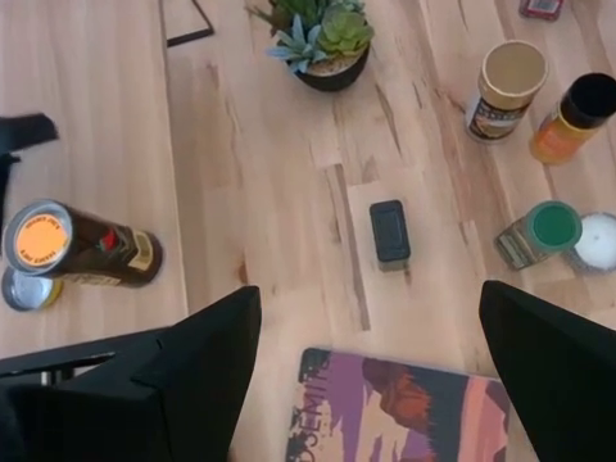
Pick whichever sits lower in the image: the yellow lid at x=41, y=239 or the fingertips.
the fingertips
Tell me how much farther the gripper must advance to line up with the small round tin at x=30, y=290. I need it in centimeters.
21 cm
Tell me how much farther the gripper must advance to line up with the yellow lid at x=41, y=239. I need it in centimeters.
14 cm
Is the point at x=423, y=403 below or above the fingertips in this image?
below
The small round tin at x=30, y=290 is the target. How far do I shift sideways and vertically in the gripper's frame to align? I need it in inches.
left 11 in, down 4 in
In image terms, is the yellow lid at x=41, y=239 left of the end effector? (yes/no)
yes
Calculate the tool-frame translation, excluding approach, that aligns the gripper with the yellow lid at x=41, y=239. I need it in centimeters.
left 19 cm, down 3 cm
